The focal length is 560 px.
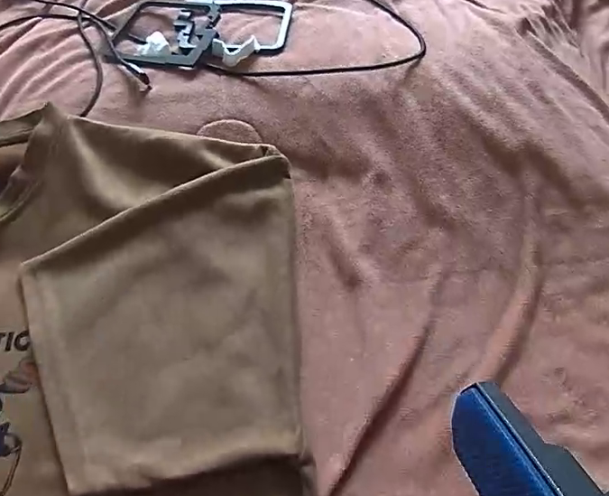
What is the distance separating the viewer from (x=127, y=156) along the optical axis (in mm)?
378

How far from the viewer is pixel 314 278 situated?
324 mm

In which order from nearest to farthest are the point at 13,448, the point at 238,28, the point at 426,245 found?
the point at 13,448, the point at 426,245, the point at 238,28

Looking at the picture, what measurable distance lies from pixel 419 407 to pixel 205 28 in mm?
362

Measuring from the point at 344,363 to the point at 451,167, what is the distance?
6.19 inches

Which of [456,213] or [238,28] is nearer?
[456,213]

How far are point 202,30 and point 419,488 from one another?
0.40 m

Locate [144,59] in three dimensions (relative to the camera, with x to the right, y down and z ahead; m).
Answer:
(-0.133, -0.161, 0.448)

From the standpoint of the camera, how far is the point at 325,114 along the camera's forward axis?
39.8 centimetres

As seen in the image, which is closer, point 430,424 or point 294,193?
point 430,424

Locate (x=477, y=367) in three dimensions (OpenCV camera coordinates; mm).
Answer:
(93, 63, 287)

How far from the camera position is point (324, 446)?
0.854 feet

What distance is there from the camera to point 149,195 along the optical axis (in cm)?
36.5

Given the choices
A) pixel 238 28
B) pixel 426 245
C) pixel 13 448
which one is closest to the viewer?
pixel 13 448

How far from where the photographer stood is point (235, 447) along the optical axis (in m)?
0.26

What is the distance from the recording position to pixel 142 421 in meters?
0.27

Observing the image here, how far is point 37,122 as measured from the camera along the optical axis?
1.308 feet

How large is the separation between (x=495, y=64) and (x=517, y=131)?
0.217 feet

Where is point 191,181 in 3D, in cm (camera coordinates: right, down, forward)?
(-7.2, -4.3, 35.6)

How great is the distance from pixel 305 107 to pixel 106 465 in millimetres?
277

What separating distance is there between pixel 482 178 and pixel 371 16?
0.661ft

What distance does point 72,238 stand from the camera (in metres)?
0.34
